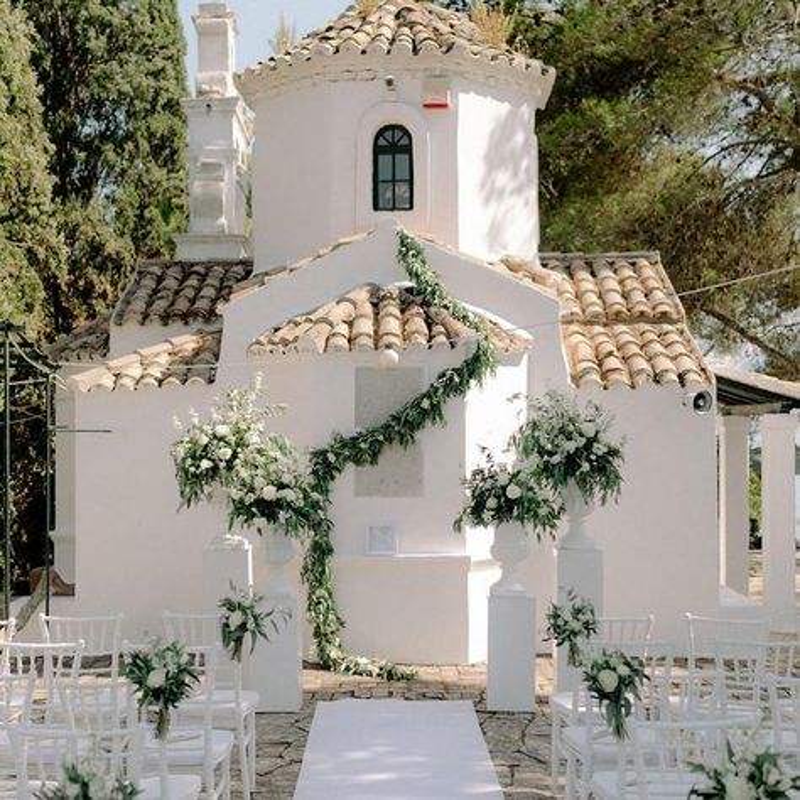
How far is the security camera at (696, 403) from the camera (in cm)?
1463.3
